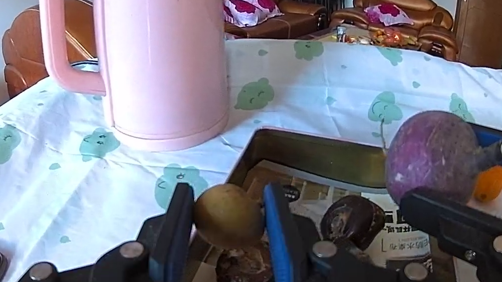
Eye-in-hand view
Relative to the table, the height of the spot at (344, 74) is 32 mm.
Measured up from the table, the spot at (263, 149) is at 23 mm.
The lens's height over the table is 170 mm.
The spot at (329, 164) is 18 mm above the table.
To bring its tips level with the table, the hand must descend 78 mm.
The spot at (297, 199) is 0 mm above the table.
